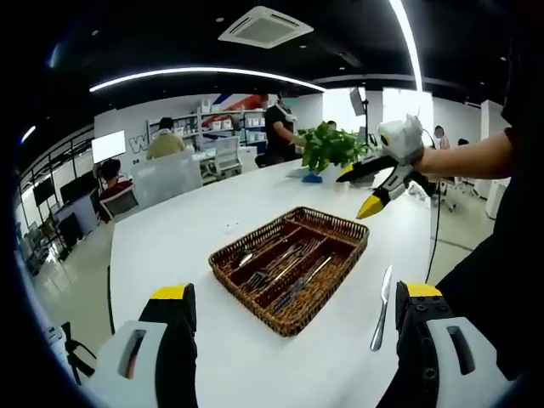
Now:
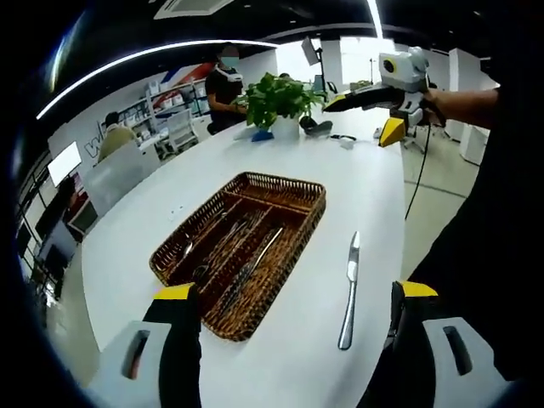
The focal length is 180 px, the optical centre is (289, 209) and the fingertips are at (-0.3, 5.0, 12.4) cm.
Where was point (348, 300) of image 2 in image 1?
[380, 314]
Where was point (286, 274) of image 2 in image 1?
[334, 290]
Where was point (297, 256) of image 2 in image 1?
[344, 278]
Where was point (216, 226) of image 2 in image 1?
[276, 245]
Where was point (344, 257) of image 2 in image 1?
[379, 283]
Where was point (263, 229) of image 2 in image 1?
[317, 254]
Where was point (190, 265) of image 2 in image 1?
[249, 271]
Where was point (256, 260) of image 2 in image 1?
[309, 276]
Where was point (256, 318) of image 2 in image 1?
[307, 318]
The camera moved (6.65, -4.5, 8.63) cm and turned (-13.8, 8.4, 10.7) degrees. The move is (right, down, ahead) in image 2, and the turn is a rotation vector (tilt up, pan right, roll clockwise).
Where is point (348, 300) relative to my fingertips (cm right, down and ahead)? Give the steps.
Same point in image 1: (380, 314)
Lens distortion: too large to triangulate
Depth by eye: about 24.4 cm
Right of the camera: about 9.2 cm
Down from the camera: about 14.2 cm
From the fingertips = (right, down, depth) - fingertips = (9.2, 14.2, 24.4) - (-0.3, 5.0, 12.4) = (9.5, 9.2, 12.0) cm
If I closed now, would that point be between the fingertips? no
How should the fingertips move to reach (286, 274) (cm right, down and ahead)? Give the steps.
Same point in image 1: (334, 290)
Lens distortion: too large to triangulate
Depth by eye: about 28.6 cm
Right of the camera: about -0.4 cm
Down from the camera: about 10.9 cm
From the fingertips = (right, down, depth) - fingertips = (-0.4, 10.9, 28.6) - (-0.3, 5.0, 12.4) = (-0.1, 5.9, 16.2) cm
If I closed now, would that point be between the fingertips? no
